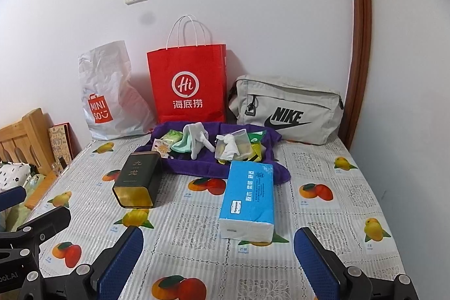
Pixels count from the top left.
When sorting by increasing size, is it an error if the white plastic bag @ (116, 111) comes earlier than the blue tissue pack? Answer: Yes
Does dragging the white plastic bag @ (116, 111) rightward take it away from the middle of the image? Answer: No
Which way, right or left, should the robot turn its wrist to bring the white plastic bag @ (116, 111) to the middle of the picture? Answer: Left
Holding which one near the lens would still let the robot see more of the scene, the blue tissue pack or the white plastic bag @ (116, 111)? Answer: The blue tissue pack
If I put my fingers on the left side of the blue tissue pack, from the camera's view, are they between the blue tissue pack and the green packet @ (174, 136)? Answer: Yes
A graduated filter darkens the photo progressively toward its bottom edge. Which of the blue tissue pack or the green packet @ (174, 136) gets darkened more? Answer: The blue tissue pack
